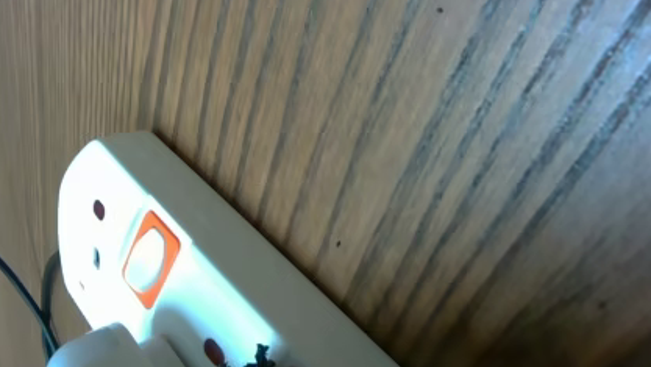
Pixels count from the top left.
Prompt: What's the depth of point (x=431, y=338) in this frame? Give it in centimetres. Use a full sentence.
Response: The range from the camera to point (x=431, y=338) is 10.2 cm.

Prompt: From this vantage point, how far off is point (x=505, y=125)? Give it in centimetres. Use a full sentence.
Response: Looking through the camera, point (x=505, y=125) is about 8.4 cm away.

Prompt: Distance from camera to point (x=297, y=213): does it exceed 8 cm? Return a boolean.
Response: True

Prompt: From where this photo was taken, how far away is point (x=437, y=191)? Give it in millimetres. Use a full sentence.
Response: Along the camera's viewing axis, point (x=437, y=191) is 94 mm out.

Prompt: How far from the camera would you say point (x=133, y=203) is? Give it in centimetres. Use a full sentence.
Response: In camera coordinates, point (x=133, y=203) has a depth of 13.0 cm.

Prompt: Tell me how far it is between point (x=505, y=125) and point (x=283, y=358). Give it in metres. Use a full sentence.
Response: Going straight from point (x=505, y=125) to point (x=283, y=358) covers 0.060 m.

